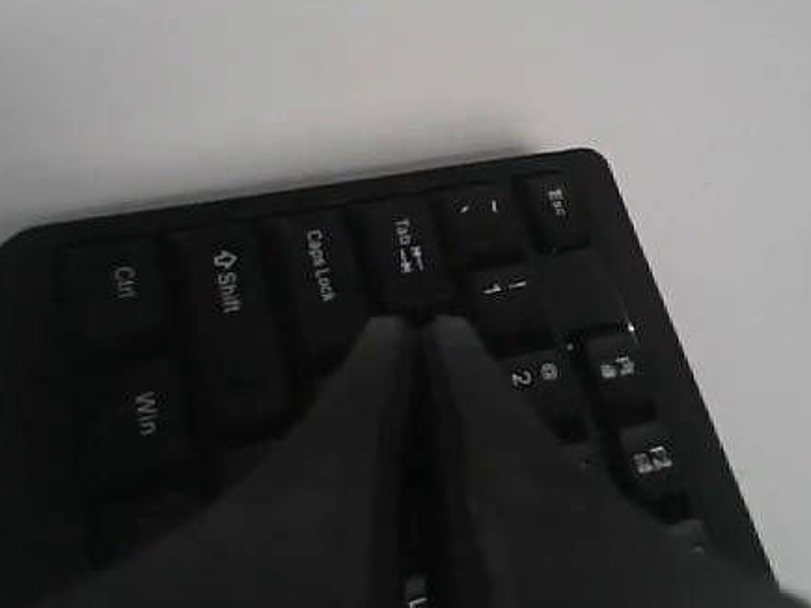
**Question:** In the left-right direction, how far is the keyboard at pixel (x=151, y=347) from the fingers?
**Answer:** 48 mm left

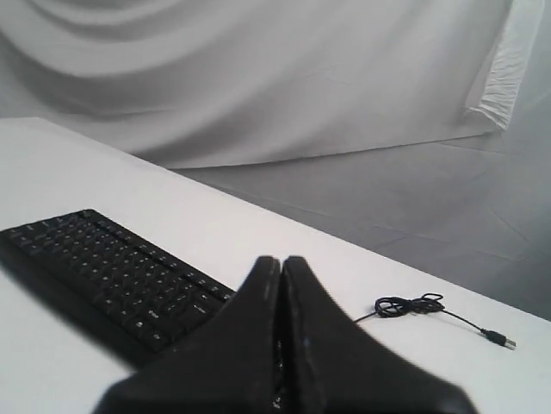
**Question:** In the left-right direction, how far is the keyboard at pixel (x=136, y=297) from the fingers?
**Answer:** 143 mm left

